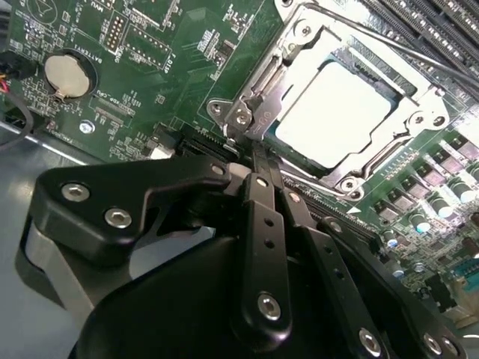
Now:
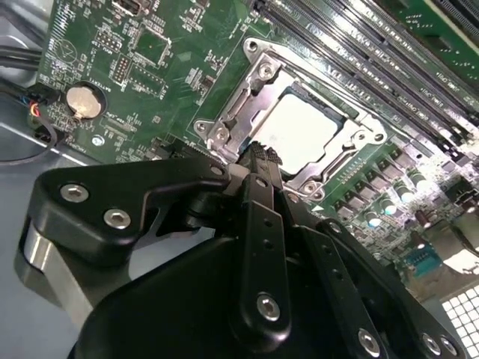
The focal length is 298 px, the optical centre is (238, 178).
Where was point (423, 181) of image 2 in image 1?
out of view
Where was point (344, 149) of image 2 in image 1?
[395, 136]
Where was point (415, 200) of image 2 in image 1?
[473, 199]
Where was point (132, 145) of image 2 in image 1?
[129, 133]
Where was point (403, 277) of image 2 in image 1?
[451, 292]
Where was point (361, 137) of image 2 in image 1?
[418, 120]
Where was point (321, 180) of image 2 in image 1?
[362, 176]
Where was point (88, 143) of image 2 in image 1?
[75, 130]
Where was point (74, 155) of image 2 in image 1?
[57, 146]
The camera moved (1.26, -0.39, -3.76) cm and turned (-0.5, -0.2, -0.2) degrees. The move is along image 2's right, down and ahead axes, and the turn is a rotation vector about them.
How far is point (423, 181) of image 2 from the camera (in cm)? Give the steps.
In image 1: out of view, so can't triangulate
Estimated depth ≈ 18.9 cm
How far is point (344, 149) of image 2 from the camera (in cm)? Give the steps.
In image 1: (395, 136)
Lens distortion: small
Without the rotation = (395, 136) rotated by (0.5, 0.2, 0.2) degrees = (397, 134)
Shift in x = 397 - 344 = 53 px
Pixels from centre = 397 - 238 = 159 px
Depth = (focal length * move right - pixels from centre * move ahead) / shift = (298 * 1.26 - 159 * (-3.76)) / 53 = (375.48 - (-597.84)) / 53 = 973.32 / 53 = 18.4 cm
